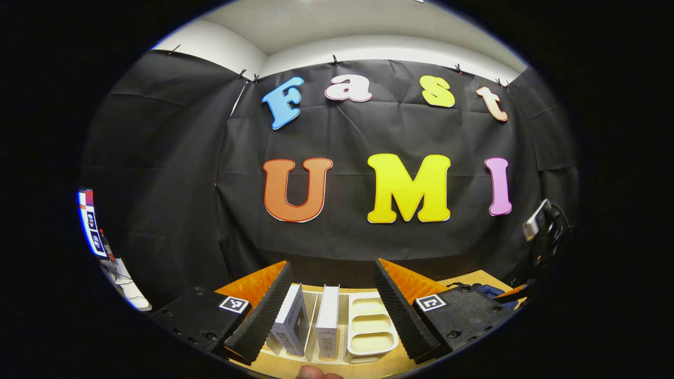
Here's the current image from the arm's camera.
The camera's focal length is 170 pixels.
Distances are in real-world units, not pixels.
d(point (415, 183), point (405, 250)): 28.0 cm
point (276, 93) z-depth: 66.2 cm
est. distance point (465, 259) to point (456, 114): 71.8 cm
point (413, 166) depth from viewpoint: 55.4 cm
